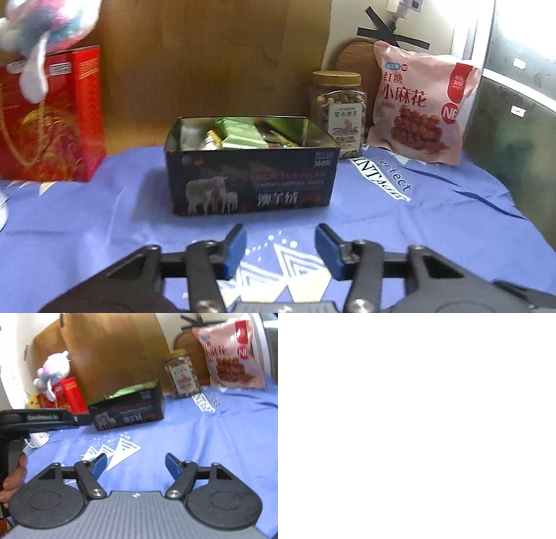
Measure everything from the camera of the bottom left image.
the red carton located at (73,398) range from camera (mm)	467
range the dark tin box located at (129,413) to the plush toy located at (54,370) (mm)	344
the plush toy located at (54,370) distance from viewpoint (mm)	378
the spot at pixel (62,338) vs the spot at pixel (228,368) depth delta (mm)	117
d(the red carton located at (73,398), the spot at pixel (62,338)) (mm)	303
closest to lens, the dark tin box located at (129,413) or the spot at pixel (37,355)	dark tin box located at (129,413)
the spot at pixel (101,407)–the pink snack bag located at (233,353) distance (mm)	416
the spot at pixel (100,411) vs the spot at pixel (186,465) farther	spot at pixel (100,411)
